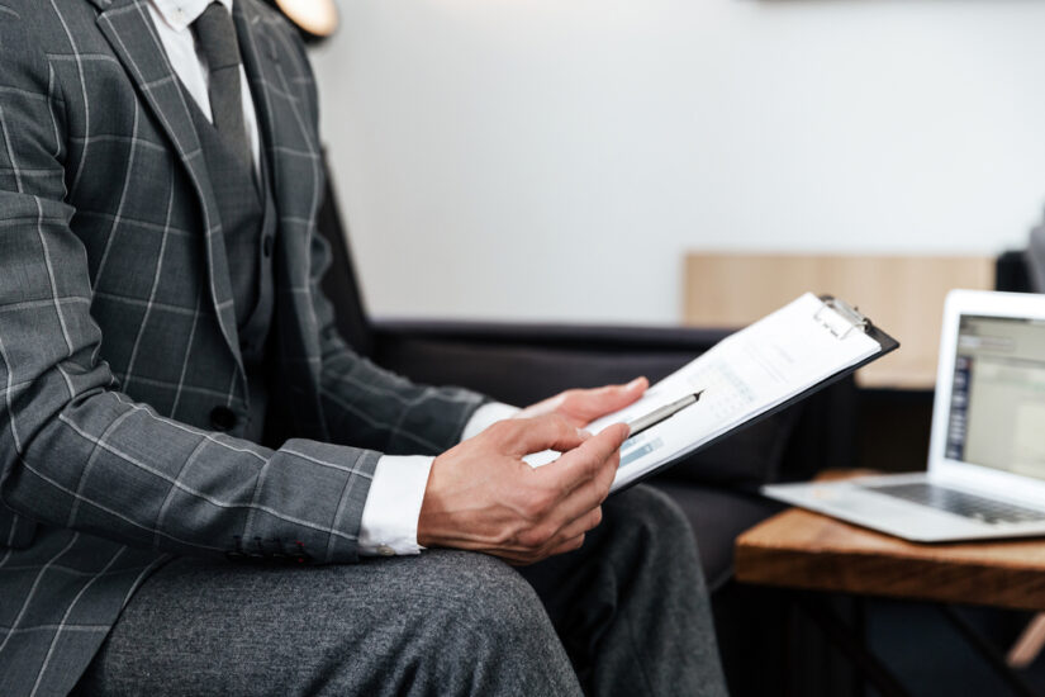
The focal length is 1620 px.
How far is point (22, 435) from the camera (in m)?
1.072
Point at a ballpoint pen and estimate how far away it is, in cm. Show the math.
Position in the image: (663, 413)
Edges: (628, 435), (703, 392)
Apparent size = sqrt((703 - 628)**2 + (435 - 392)**2) = 86 px
Physical size ~ 6.4 cm
Depth = focal length * physical size / apparent size = 1620 * 6.4 / 86 = 120.6 cm
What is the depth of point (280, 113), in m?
1.375
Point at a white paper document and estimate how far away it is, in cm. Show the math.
Position in the image: (740, 382)
Edges: (535, 465), (849, 321)
Apparent size = sqrt((849 - 535)**2 + (465 - 321)**2) = 345 px
Physical size ~ 26.1 cm
Depth = focal length * physical size / apparent size = 1620 * 26.1 / 345 = 122.6 cm
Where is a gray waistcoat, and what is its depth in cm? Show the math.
Position in the image: (245, 255)
Edges: (186, 95), (260, 440)
Apparent size = sqrt((260 - 186)**2 + (440 - 95)**2) = 353 px
Physical size ~ 28.4 cm
Depth = focal length * physical size / apparent size = 1620 * 28.4 / 353 = 130.3 cm
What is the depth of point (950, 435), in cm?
158.7
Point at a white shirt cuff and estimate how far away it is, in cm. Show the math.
Position in the image: (394, 506)
Edges: (379, 555), (409, 455)
Apparent size = sqrt((409 - 379)**2 + (555 - 455)**2) = 104 px
Physical size ~ 7.1 cm
Depth = focal length * physical size / apparent size = 1620 * 7.1 / 104 = 110.6 cm
